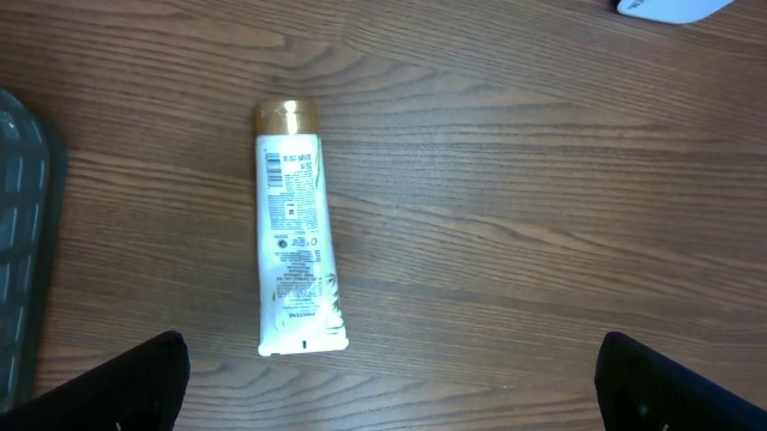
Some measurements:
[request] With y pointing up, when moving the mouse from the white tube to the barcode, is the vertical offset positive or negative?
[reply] Positive
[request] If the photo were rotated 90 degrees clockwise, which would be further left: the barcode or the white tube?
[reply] The white tube
